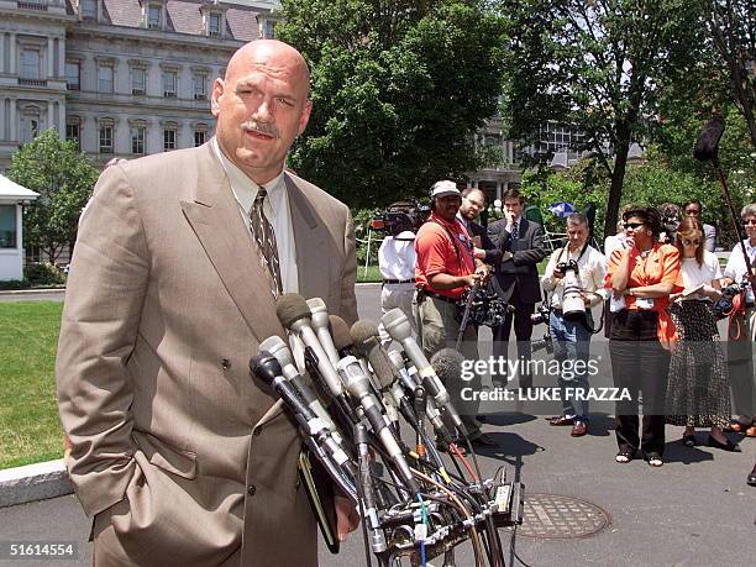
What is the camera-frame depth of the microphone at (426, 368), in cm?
223.0
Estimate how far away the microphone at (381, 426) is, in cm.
195.5
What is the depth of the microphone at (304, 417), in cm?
196.5
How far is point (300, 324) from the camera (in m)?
2.103
